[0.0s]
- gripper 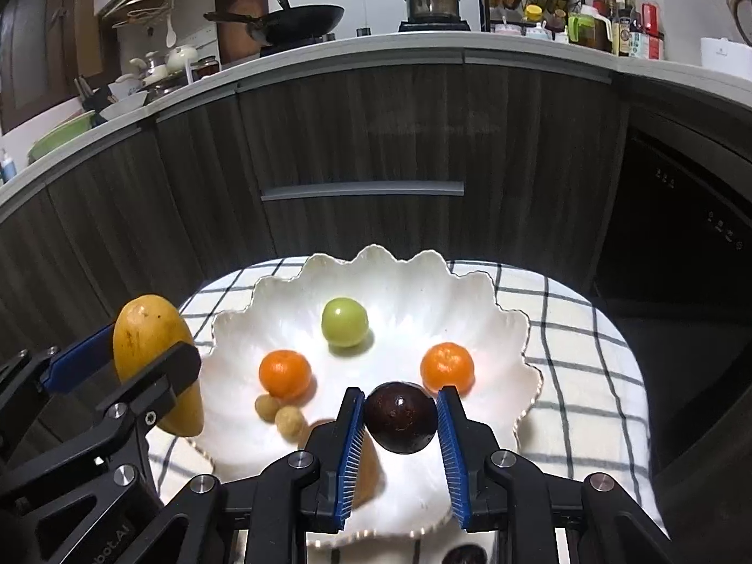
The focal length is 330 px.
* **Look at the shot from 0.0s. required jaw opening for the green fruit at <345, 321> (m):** 0.04
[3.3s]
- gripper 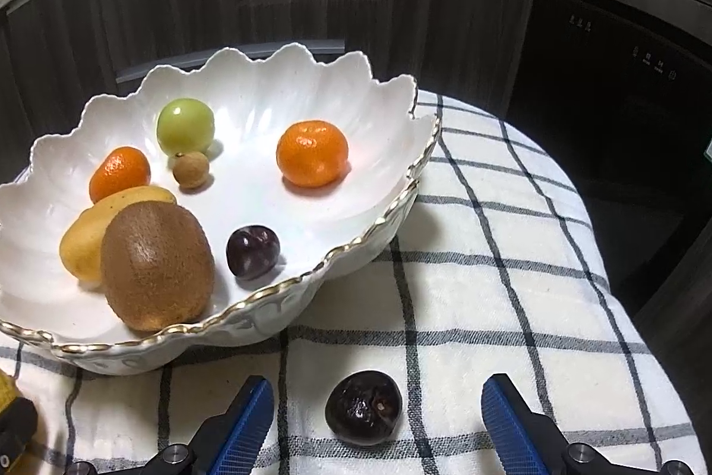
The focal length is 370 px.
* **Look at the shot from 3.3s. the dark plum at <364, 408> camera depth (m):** 0.13
